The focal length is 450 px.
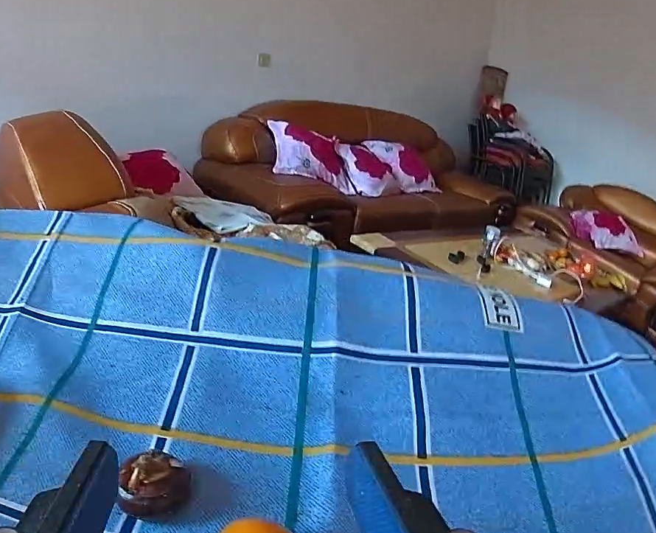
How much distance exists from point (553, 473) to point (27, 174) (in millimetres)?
1337

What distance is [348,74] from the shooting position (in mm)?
3111

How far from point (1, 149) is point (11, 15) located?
106.3 cm

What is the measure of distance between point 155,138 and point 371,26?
1839 mm

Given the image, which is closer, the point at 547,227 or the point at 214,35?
the point at 214,35

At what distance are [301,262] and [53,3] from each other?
2412 millimetres

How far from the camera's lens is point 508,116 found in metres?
3.685

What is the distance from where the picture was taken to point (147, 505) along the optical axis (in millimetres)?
174

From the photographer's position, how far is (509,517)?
0.706 ft

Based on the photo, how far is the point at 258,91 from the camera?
2741 mm

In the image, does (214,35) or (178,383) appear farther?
(214,35)

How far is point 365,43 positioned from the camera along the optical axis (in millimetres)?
3102

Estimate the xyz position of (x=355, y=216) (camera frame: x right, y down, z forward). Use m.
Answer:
(0.145, -0.256, 2.311)

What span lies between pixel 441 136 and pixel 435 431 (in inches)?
155.93

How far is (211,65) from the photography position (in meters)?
2.487

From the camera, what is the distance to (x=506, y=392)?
0.967 feet

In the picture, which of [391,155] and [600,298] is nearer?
[600,298]

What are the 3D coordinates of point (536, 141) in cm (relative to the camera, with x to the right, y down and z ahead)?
(197.4, -118.6, 379.2)

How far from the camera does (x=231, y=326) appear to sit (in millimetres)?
305

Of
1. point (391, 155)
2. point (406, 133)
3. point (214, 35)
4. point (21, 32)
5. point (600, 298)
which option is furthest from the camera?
point (406, 133)

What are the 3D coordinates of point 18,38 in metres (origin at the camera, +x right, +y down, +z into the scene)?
(-1.485, -1.271, 1.724)

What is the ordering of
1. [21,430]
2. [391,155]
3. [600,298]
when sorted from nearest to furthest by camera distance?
[21,430], [600,298], [391,155]

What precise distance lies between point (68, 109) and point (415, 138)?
236.2 cm
